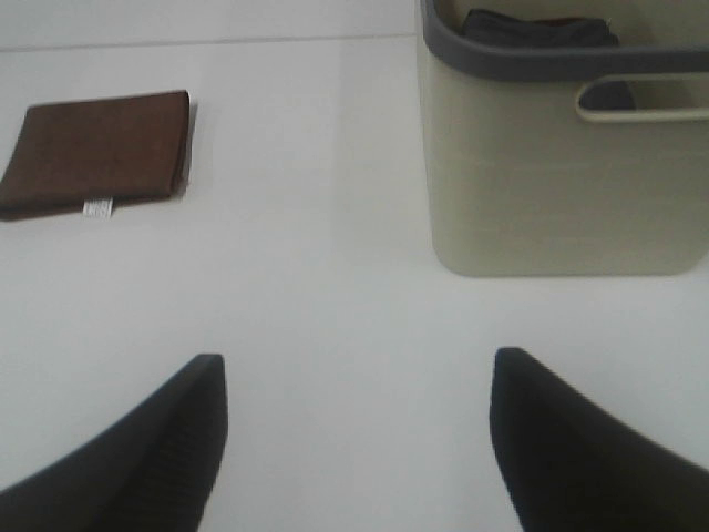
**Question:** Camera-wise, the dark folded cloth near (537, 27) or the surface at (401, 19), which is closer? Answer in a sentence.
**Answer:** The dark folded cloth near (537, 27) is closer to the camera.

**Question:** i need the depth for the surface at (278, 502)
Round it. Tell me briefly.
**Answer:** Roughly 0.36 m from the viewpoint.

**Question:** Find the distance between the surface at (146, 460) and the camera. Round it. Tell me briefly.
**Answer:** 0.08 m.

